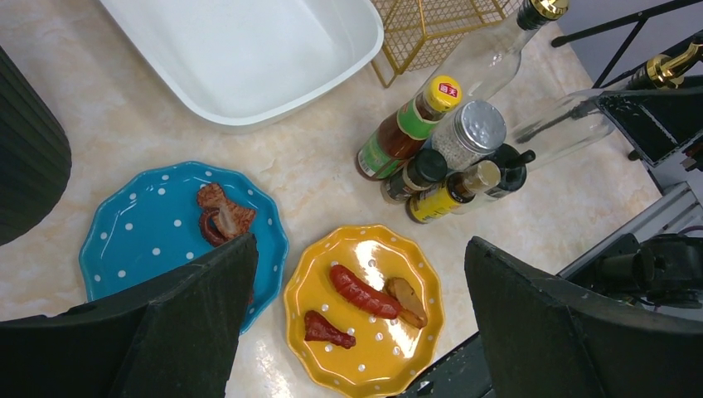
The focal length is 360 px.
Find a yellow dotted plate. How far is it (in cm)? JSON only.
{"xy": [367, 371], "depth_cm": 40.8}
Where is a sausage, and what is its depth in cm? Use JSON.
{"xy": [372, 300], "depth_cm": 40.2}
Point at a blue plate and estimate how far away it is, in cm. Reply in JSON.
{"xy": [145, 240], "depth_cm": 37.4}
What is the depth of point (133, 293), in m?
0.085
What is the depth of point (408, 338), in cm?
43.2
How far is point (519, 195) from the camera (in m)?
0.557
